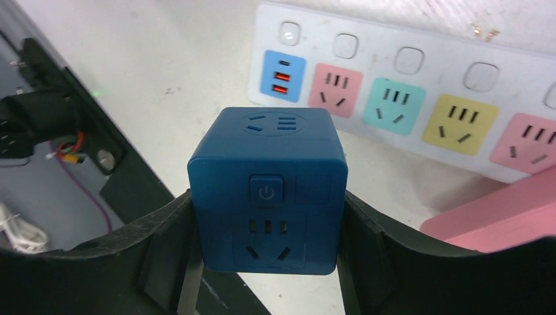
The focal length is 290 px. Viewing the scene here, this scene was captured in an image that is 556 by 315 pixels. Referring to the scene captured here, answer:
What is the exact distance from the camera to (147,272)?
0.243 feet

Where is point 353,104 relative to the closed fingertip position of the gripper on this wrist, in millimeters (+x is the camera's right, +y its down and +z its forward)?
(58, -56, 55)

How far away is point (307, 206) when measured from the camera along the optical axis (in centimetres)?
10.6

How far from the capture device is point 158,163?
0.364 metres

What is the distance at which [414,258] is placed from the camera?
0.061 meters

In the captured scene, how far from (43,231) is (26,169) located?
0.504 ft

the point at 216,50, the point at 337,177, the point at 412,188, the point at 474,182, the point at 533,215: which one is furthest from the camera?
the point at 216,50

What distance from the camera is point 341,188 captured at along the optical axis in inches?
4.03

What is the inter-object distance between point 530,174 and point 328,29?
157 millimetres

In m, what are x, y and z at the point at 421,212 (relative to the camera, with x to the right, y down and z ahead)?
(0.125, 0.047, 0.243)

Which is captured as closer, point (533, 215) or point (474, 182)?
point (533, 215)

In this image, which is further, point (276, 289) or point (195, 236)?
point (276, 289)

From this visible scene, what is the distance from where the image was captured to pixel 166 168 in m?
0.362

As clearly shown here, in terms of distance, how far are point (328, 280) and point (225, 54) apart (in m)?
0.260

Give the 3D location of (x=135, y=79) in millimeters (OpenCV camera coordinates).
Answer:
(-163, -90, 328)

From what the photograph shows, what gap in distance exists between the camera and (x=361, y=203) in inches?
4.55

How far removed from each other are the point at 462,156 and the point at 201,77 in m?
0.237

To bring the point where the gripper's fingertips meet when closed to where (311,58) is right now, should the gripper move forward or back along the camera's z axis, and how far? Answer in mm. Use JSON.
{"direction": "forward", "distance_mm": 55}

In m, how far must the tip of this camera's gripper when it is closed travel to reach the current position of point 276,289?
0.253

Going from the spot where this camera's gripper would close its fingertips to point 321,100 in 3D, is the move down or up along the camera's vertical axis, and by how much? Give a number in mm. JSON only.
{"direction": "up", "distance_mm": 60}

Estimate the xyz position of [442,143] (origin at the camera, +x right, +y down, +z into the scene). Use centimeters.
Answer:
(11.1, -0.9, 18.9)

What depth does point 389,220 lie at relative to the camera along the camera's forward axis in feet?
0.315

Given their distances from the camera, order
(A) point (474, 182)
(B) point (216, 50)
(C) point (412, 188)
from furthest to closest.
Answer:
(B) point (216, 50) → (C) point (412, 188) → (A) point (474, 182)

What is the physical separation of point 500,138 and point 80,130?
0.463m

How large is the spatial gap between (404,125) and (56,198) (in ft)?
1.964

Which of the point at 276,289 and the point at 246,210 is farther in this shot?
the point at 276,289

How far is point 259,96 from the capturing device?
9.19 inches
